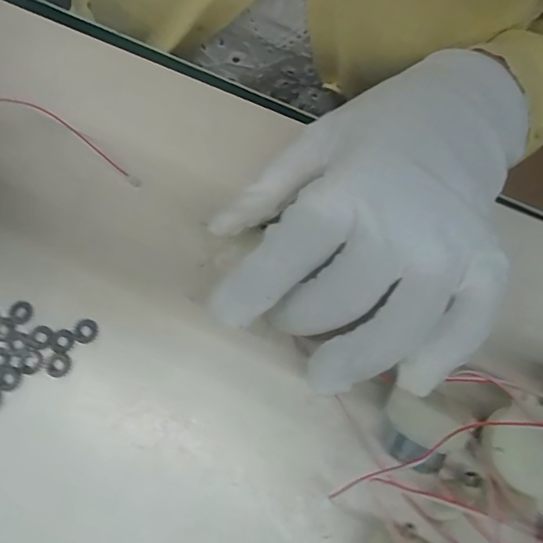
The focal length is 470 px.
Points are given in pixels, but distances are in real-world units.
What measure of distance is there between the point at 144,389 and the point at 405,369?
109 mm

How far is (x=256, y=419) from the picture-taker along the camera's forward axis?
20.3cm

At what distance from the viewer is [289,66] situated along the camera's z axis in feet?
0.886

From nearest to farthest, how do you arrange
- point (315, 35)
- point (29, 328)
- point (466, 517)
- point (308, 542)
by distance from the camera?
point (466, 517)
point (308, 542)
point (29, 328)
point (315, 35)

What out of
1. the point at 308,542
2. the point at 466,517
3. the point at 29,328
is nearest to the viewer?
the point at 466,517

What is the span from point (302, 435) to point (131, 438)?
73 millimetres

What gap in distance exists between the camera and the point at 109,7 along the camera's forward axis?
28.3 centimetres

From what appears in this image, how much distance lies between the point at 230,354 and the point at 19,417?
94 millimetres

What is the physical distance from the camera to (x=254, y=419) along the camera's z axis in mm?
203

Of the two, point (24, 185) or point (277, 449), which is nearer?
point (277, 449)

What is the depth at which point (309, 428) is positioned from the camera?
0.202 metres

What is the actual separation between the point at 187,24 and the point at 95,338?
0.168m

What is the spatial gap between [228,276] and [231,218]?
0.080 ft

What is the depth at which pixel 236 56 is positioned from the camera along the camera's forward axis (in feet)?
0.889

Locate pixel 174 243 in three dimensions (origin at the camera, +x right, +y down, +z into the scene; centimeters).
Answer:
(-4.6, -1.3, 22.4)

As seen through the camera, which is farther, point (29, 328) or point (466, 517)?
point (29, 328)

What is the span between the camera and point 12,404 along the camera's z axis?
20.5 cm

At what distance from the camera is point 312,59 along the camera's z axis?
256 millimetres

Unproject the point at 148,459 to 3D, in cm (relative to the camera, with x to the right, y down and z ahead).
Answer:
(-5.2, 8.0, 20.0)

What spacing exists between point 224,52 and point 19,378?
20.1 centimetres

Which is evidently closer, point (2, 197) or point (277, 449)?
point (277, 449)

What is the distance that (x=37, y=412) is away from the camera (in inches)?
8.06

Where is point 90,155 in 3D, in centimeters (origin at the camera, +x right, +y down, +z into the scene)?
(-8.9, -5.7, 23.1)
